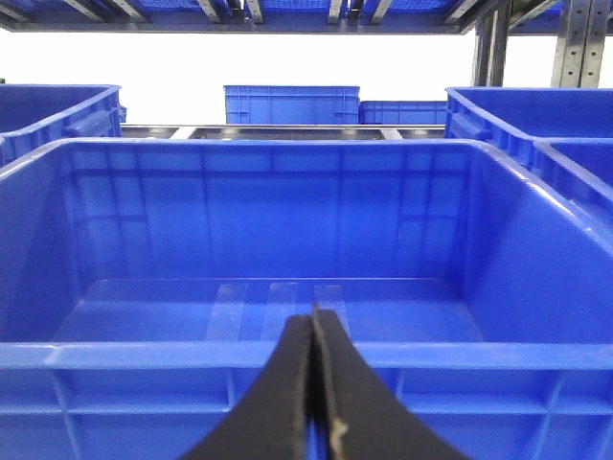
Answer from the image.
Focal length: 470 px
(1) Pixel <82, 279> — depth?
Solution: Around 49.9 centimeters.
(2) What depth would a depth sensor at the camera report for pixel <266, 296>?
Solution: Around 50.2 centimeters.
(3) Relative to the camera, is pixel <115, 244> nearer than pixel <489, 438>?
Solution: Nope.
(4) is pixel <296, 119> closer than 300 centimeters to the camera
Solution: Yep.
